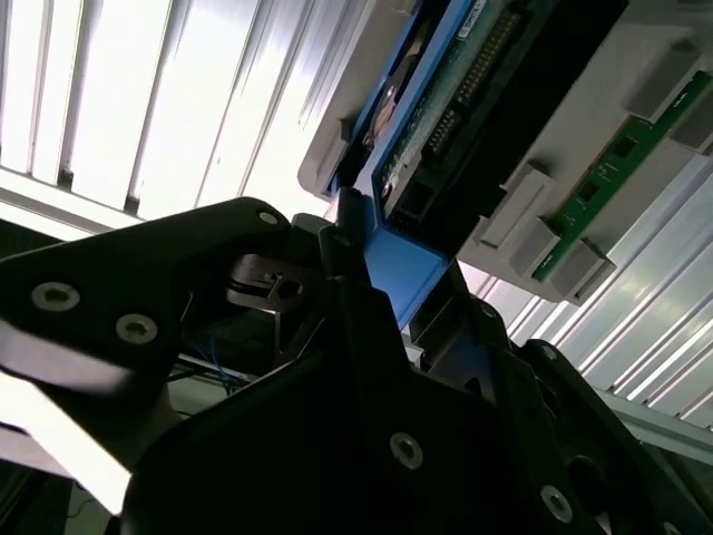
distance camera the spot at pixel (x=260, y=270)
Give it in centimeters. 10.3 centimeters
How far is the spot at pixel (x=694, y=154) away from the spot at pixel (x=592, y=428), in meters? 0.245 meters
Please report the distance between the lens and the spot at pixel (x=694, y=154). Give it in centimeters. 26.3 centimeters
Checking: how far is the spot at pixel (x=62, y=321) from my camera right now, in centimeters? 6.2 centimeters
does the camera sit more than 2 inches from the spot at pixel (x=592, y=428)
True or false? true
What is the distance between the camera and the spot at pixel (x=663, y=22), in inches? 8.8 inches
